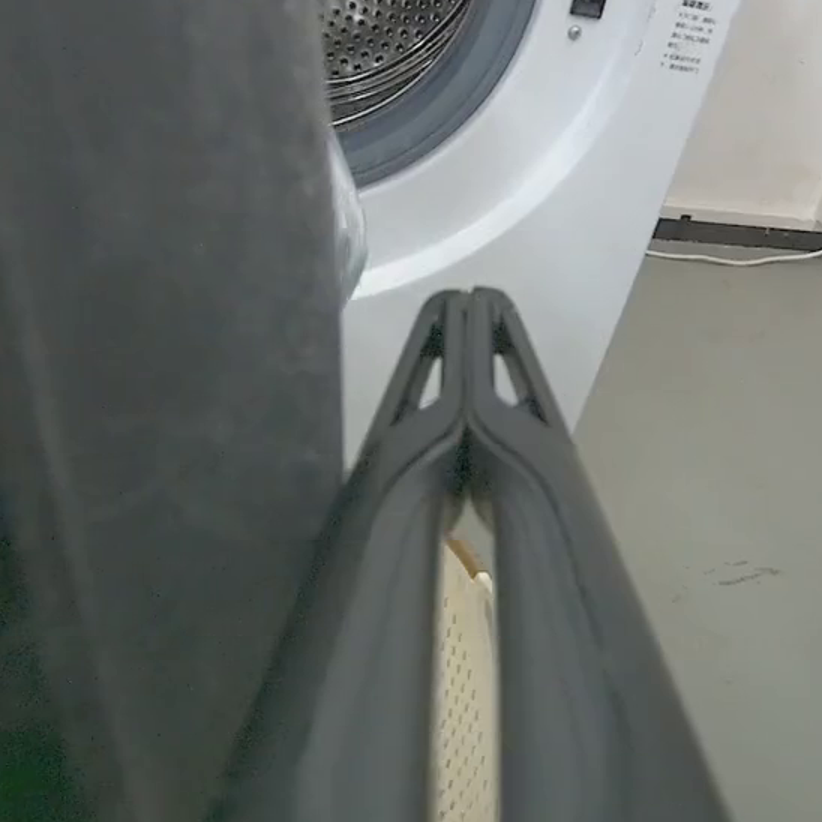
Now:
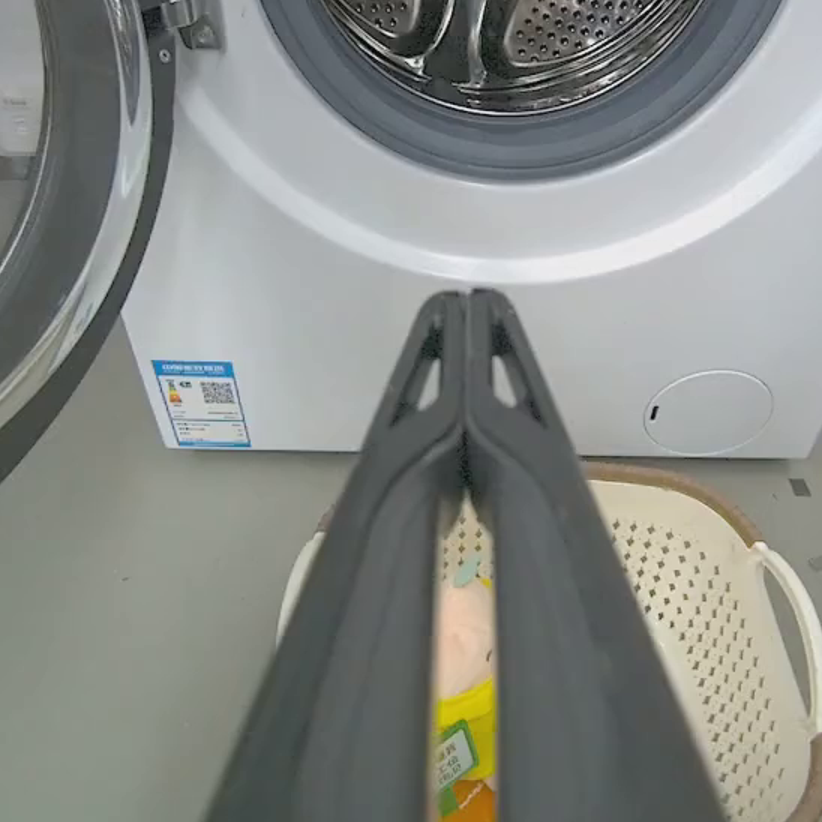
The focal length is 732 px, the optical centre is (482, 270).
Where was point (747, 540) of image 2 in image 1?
[472, 572]
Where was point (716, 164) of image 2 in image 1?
[460, 194]
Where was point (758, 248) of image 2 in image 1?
[500, 278]
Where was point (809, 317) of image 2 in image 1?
[549, 346]
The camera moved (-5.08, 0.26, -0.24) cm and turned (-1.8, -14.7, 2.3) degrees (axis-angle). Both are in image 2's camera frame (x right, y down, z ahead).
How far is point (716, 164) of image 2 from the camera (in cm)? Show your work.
In image 1: (460, 194)
Lens distortion: small
Without the rotation = (460, 194) rotated by (1.8, 14.7, -2.3) degrees = (647, 165)
Parallax in x = 647 - 716 = -69 px
Pixels from centre = 647 - 482 = 165 px
Depth = (focal length · move right - pixels from centre · move ahead) / parallax = (732 · (-5.08) - 165 · (-0.24)) / (-69) = (-3718.56 - (-39.6)) / (-69) = -3678.96 / (-69) = 53.3 cm
